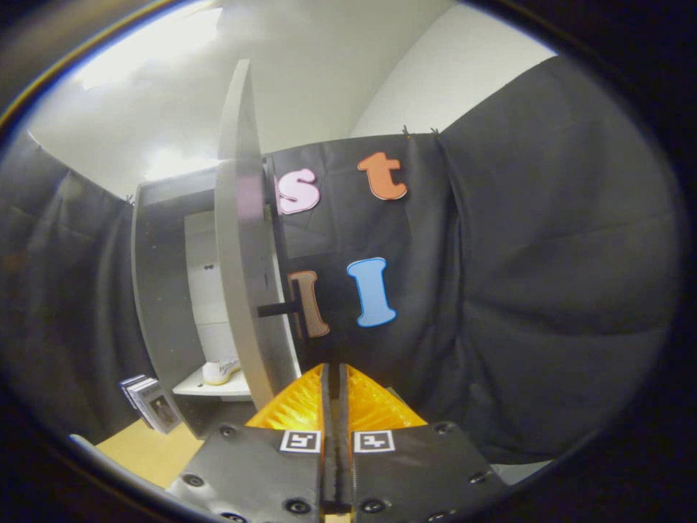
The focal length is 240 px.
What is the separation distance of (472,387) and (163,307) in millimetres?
1194

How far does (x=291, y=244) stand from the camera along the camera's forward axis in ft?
3.153

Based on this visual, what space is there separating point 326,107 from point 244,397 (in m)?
2.454

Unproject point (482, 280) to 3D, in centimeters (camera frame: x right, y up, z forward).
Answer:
(49.6, -7.3, 78.0)

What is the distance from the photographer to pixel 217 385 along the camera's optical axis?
42.9 cm

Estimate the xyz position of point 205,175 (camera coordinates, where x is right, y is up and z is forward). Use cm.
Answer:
(-32.4, 23.2, 44.3)

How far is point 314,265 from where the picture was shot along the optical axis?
953 millimetres

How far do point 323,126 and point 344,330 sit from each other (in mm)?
2215

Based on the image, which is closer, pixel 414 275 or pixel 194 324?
pixel 194 324

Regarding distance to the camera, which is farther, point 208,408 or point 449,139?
point 449,139

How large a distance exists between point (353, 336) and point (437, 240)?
55.9 cm

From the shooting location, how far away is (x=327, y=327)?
0.934 m

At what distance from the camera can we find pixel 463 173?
83.5cm

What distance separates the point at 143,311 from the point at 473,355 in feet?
3.645

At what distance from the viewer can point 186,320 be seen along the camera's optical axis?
0.590 meters

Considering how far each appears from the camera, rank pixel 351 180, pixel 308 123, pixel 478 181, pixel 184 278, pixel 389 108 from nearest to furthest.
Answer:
1. pixel 184 278
2. pixel 478 181
3. pixel 351 180
4. pixel 389 108
5. pixel 308 123

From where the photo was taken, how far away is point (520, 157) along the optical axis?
1.773ft

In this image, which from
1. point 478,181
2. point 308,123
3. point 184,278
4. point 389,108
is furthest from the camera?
point 308,123

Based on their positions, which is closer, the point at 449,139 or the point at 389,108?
the point at 449,139

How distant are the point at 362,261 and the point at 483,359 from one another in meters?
0.671

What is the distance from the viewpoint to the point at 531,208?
548 millimetres

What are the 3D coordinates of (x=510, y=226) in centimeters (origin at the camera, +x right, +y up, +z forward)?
(53.1, 13.5, 64.6)

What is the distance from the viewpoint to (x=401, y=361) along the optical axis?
907 mm
